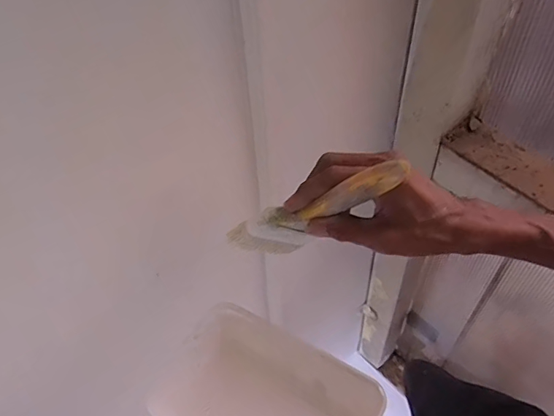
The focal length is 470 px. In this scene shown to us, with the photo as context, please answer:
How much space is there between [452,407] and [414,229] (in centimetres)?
60.4

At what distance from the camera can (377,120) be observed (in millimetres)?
670

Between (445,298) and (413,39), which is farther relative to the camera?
(445,298)

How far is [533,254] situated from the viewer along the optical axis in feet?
1.170

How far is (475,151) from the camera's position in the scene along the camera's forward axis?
1.999ft

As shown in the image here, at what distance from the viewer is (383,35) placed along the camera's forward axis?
58.9 centimetres

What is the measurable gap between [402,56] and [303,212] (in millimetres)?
332

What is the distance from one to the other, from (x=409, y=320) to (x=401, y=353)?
0.203 metres

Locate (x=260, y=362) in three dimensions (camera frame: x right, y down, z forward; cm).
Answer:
(-1.5, 14.1, 42.1)

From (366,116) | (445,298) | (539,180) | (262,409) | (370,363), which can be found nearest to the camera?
(262,409)

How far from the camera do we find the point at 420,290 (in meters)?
1.059

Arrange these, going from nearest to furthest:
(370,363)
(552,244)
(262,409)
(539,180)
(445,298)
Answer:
(552,244)
(262,409)
(539,180)
(445,298)
(370,363)

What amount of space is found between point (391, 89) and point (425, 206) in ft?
1.118

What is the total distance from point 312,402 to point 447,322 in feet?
2.434

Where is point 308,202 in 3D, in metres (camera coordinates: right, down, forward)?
(0.025, -0.004, 0.363)

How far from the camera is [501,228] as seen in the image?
0.346 meters

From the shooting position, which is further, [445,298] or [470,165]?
[445,298]

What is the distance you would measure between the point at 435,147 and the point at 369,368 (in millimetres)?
846

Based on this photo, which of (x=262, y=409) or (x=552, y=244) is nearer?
(x=552, y=244)

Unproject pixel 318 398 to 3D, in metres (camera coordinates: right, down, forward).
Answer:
(0.036, 0.167, 0.400)

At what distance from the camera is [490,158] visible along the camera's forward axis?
1.974ft

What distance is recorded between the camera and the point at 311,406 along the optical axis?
1.302ft

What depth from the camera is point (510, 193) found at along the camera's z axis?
0.582m
